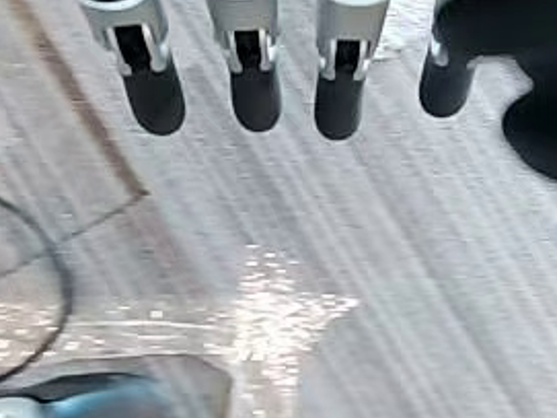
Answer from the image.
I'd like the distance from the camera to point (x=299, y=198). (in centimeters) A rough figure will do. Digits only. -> 62
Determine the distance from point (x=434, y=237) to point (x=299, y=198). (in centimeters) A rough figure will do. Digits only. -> 14
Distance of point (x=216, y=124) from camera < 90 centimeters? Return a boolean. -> True
